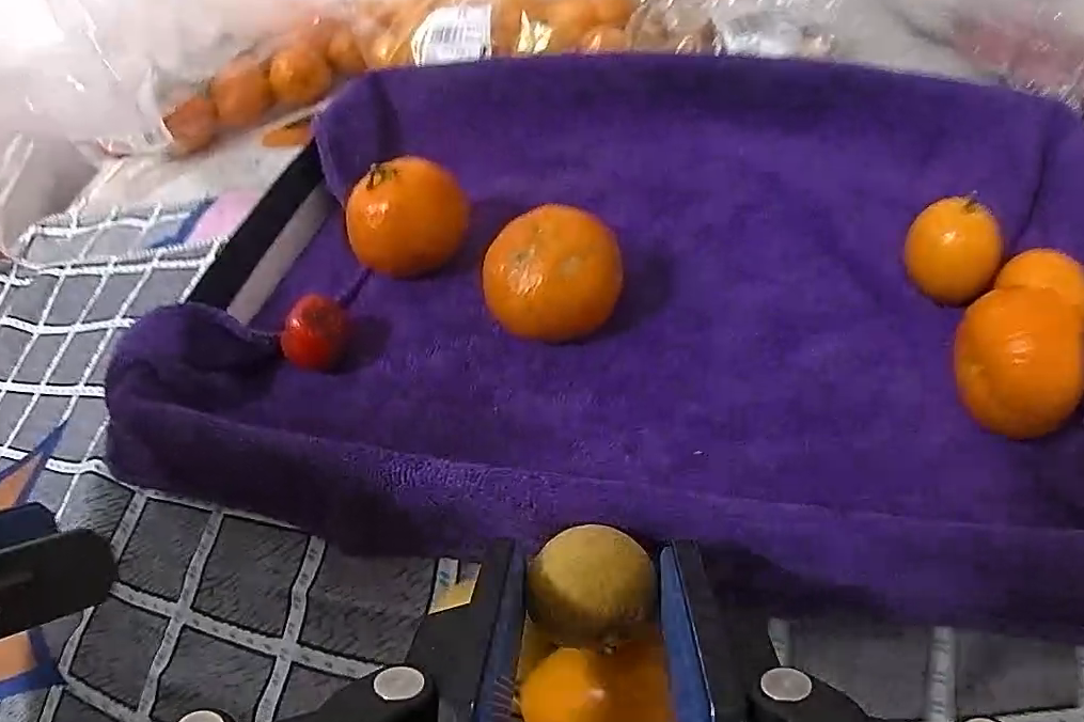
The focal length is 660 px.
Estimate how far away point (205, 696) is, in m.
0.147
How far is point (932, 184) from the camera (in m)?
0.225
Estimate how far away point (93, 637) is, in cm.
15.6
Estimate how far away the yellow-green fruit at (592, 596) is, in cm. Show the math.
Real span ≈ 2.2 cm
Endpoints: (585, 524), (598, 644)
Apparent span = √((598 - 585)² + (644 - 524)²) = 121 px
Distance from the camera = focal length × real span / apparent span = 660 × 2.2 / 121 = 12.0 cm
